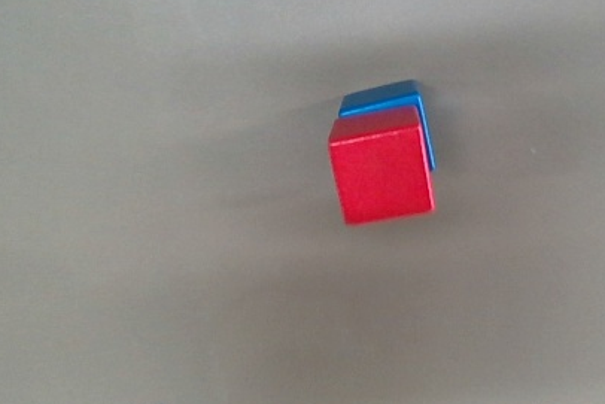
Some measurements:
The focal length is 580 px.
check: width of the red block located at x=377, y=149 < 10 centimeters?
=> yep
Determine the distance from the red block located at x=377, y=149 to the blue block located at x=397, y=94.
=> 6.5 centimeters
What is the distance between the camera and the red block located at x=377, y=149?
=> 29.9 centimeters
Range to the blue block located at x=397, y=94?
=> 34.9 centimeters
